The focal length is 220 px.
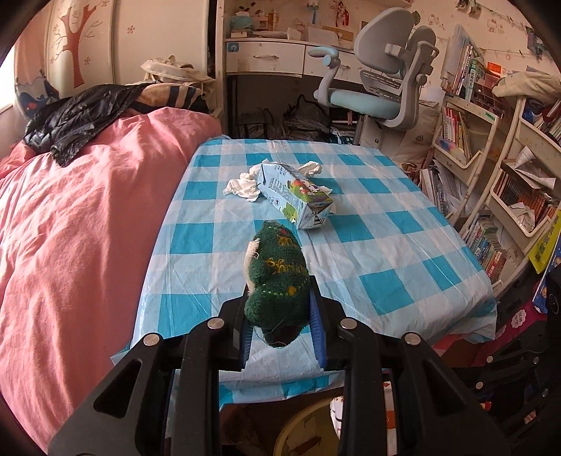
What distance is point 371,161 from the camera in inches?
19.31

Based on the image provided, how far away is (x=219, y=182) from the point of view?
0.372 meters

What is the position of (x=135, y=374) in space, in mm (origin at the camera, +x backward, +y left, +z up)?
(-49, 50, -50)

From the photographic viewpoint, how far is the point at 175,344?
0.070m

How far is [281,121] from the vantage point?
57.66 inches

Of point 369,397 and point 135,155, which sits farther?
point 135,155

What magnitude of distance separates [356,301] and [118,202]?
34.4 centimetres

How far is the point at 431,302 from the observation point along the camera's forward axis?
206 mm

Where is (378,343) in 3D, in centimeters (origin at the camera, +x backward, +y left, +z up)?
(-7.0, -3.9, -4.5)

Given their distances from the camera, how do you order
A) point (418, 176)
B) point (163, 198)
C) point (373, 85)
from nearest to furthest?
point (163, 198) → point (373, 85) → point (418, 176)

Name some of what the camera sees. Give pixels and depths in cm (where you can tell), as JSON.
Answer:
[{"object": "wall", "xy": [491, 25]}, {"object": "blue-and-white checked plastic cloth", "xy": [368, 228], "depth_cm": 30.8}]

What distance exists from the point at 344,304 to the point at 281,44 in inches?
47.86

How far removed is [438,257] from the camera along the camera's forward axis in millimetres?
264

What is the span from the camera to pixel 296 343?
175 mm

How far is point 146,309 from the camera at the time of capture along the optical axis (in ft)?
0.604

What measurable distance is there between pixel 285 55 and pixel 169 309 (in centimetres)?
122.1

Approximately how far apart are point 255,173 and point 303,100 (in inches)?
56.72

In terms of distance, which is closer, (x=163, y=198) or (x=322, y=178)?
(x=163, y=198)
